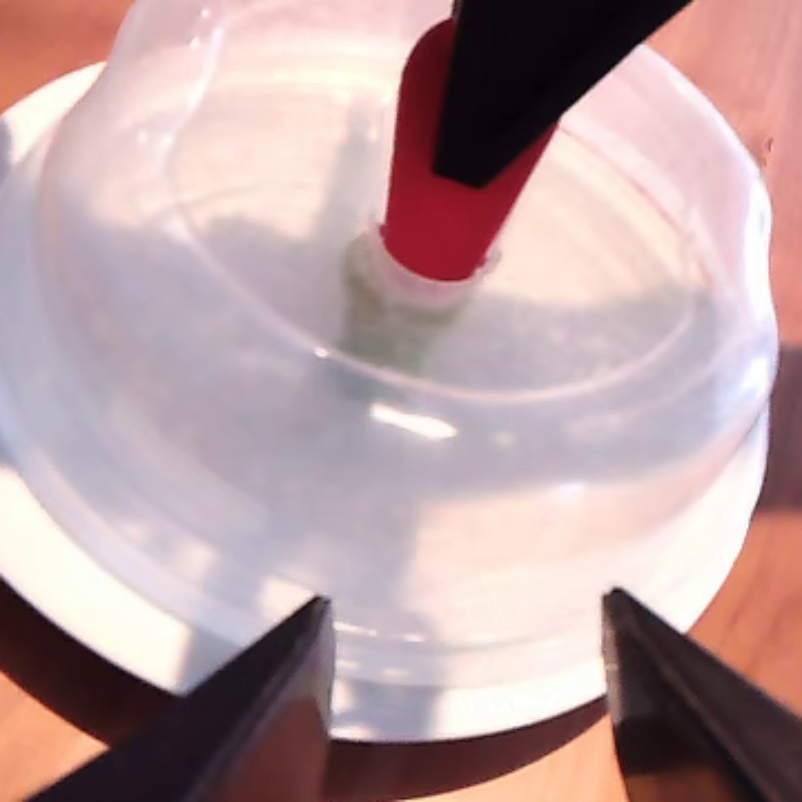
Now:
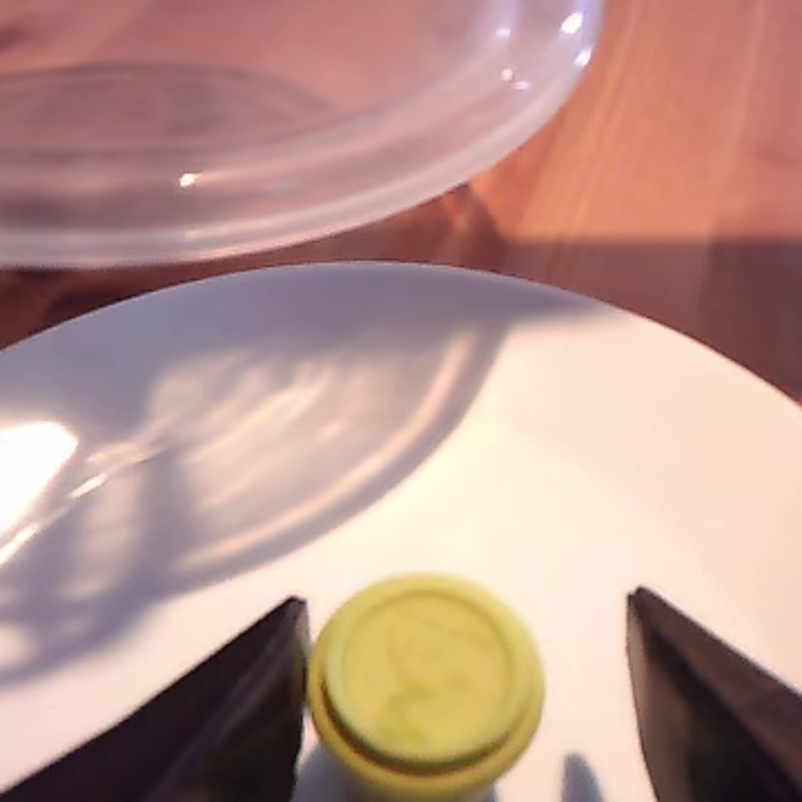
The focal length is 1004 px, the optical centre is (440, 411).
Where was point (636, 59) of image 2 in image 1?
out of view
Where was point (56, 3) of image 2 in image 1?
out of view
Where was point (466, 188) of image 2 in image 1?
hidden
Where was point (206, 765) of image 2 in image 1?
on the gripper
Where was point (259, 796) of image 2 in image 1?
on the gripper
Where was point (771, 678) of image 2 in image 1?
on the gripper
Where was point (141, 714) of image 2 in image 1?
on the gripper
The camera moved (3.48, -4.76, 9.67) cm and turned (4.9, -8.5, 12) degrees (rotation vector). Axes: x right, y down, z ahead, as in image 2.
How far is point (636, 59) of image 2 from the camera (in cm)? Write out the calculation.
Match in image 1: out of view, so can't triangulate
Depth by eye ≈ 31.8 cm
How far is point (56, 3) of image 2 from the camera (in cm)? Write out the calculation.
Match in image 1: out of view, so can't triangulate
Depth by eye ≈ 32.4 cm
